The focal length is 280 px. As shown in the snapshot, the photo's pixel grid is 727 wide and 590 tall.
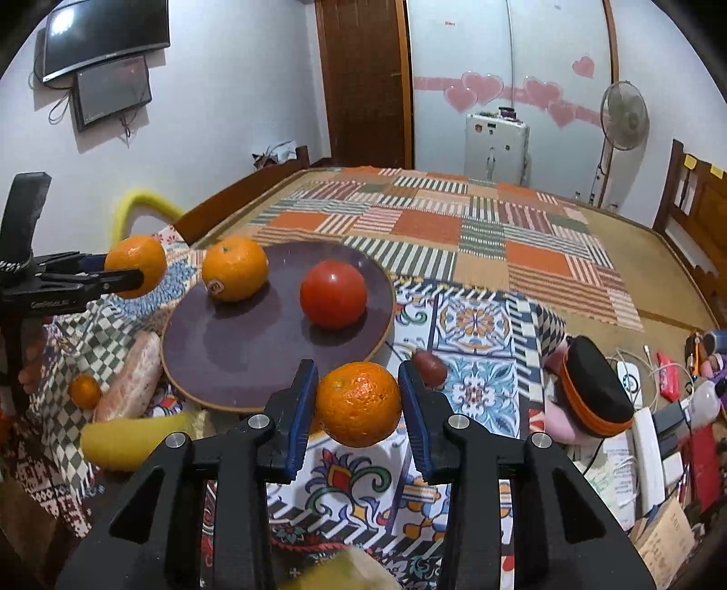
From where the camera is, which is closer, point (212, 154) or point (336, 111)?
point (212, 154)

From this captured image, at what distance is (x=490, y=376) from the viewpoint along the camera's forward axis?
173 mm

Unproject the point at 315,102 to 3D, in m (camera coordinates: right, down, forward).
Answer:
(-0.393, -1.972, 2.263)

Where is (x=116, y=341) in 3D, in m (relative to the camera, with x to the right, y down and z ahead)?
(-0.267, 0.045, 0.228)

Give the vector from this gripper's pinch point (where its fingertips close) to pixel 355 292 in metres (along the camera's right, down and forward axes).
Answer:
(-0.001, -0.042, 0.059)

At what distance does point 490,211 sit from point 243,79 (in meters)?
1.821

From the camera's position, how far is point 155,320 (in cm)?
25.1

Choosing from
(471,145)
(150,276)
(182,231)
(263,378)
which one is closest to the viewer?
(263,378)

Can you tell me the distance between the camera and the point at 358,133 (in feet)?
7.819

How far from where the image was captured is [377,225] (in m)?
0.754

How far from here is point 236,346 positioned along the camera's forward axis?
0.667 feet

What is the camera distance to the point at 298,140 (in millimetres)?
2197

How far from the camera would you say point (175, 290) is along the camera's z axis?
0.294 meters

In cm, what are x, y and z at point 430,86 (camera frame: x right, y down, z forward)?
(51.8, -146.7, 144.5)

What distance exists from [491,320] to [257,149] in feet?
6.849

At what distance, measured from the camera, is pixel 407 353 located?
0.648 feet

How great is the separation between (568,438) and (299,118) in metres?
2.726

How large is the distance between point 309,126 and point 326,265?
8.874 feet

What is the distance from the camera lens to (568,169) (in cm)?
137.0

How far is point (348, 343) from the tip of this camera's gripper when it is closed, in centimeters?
6.3

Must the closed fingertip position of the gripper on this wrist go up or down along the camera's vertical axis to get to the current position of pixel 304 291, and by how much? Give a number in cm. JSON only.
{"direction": "up", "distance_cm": 4.3}

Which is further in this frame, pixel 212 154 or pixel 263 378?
pixel 212 154

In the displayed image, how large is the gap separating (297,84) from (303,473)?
275.9cm

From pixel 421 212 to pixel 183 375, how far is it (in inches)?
30.86

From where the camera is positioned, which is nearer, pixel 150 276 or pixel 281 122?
pixel 150 276

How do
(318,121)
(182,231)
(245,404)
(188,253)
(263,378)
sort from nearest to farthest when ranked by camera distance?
(245,404), (263,378), (188,253), (182,231), (318,121)

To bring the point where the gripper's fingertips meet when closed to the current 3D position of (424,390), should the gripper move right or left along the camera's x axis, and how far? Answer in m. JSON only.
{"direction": "right", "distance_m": 0.024}
